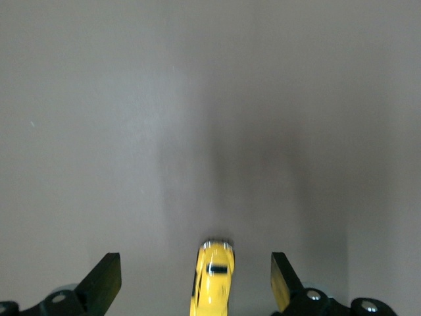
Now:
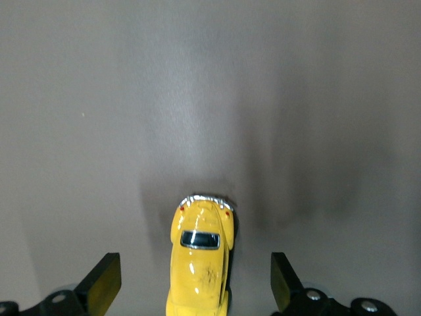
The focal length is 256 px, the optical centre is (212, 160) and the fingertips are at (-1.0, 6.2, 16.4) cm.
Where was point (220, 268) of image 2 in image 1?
[228, 284]
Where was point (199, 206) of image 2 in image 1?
[214, 247]
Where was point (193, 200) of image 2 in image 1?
[210, 243]
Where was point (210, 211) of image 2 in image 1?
[221, 250]
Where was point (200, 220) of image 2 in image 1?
[215, 256]
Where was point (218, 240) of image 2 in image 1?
[227, 269]
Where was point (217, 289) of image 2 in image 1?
[226, 299]
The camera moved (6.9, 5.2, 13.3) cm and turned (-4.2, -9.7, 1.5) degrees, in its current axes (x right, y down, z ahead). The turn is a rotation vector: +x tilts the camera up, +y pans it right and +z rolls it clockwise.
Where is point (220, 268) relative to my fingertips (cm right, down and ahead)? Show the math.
Same point in image 1: (228, 284)
Lens distortion: small
Without the rotation = (228, 284) rotated by (4.2, 9.7, -1.5) degrees = (274, 263)
Parallax in x = 274 - 220 = 54 px
Pixels from centre = 274 - 212 = 62 px
Depth = (focal length * move right - pixels from centre * move ahead) / parallax = (256 * 6.9 - 62 * 13.3) / 54 = (1766.4 - 824.6) / 54 = 941.8 / 54 = 17.4 cm
Right of the camera = (x - centre x) * depth / focal length = (220 - 212) * 17.4 / 256 = 0.5 cm
Down from the camera = (y - centre y) * depth / focal length = (268 - 160) * 17.4 / 256 = 7.3 cm
Offset = (right, down, depth) - fingertips = (0.5, 7.3, 17.4) - (-1.0, 6.2, 16.4) = (1.5, 1.1, 1.0) cm
Would the fingertips close on that exact spot? maybe
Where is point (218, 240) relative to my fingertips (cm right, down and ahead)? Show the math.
Same point in image 1: (227, 269)
Lens distortion: small
Without the rotation = (227, 269) rotated by (4.2, 9.7, -1.5) degrees = (273, 249)
Parallax in x = 273 - 218 = 55 px
Pixels from centre = 273 - 212 = 61 px
Depth = (focal length * move right - pixels from centre * move ahead) / parallax = (256 * 6.9 - 61 * 13.3) / 55 = (1766.4 - 811.3) / 55 = 955.1 / 55 = 17.4 cm
Right of the camera = (x - centre x) * depth / focal length = (218 - 212) * 17.4 / 256 = 0.4 cm
Down from the camera = (y - centre y) * depth / focal length = (240 - 160) * 17.4 / 256 = 5.4 cm
Offset = (right, down, depth) - fingertips = (0.4, 5.4, 17.4) - (-1.0, 6.2, 16.4) = (1.4, -0.8, 1.0) cm
Would the fingertips close on that exact spot? maybe
